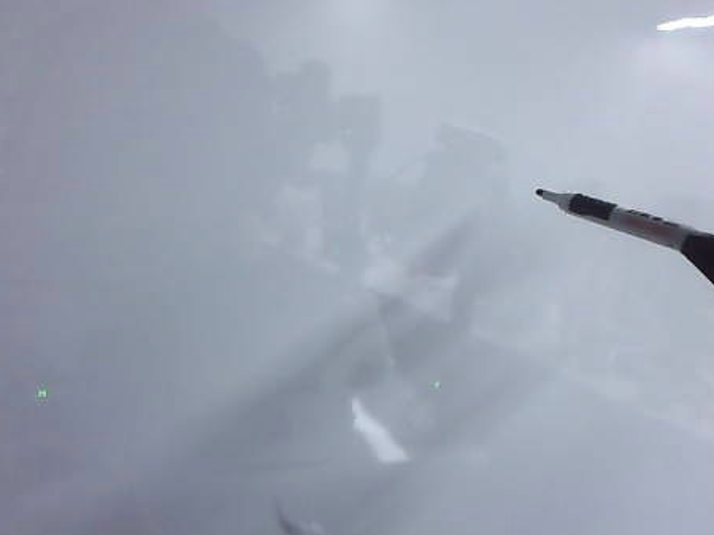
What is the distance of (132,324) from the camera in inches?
16.02

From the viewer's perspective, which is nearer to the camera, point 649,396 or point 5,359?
point 5,359

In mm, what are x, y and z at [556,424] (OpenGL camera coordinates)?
(153, -121, -545)

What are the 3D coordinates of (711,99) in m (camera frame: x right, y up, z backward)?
(0.281, 0.133, -0.560)

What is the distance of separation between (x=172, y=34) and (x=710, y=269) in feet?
1.021

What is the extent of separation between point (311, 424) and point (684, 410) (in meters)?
0.327

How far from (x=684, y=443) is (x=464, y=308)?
0.254 metres

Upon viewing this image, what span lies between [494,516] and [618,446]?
0.121 metres

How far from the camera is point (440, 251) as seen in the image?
1.591ft

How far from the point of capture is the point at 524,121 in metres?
0.496

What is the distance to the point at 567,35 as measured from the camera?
49.9cm

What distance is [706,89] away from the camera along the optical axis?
55.6 cm

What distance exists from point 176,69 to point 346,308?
174mm

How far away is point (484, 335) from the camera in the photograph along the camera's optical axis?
20.02 inches

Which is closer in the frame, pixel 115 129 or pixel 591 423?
pixel 115 129

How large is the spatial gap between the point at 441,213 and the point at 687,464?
32.7cm

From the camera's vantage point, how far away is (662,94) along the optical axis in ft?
1.773

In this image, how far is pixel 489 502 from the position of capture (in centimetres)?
53.3

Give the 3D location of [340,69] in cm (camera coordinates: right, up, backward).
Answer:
(-1.0, 12.1, -44.3)

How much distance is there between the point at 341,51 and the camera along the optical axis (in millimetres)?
443
